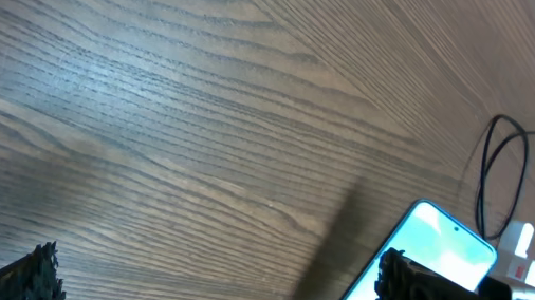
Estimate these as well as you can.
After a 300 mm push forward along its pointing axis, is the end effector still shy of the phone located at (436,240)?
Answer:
no
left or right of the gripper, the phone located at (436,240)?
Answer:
right
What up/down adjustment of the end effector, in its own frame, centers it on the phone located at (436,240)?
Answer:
down by 120 mm
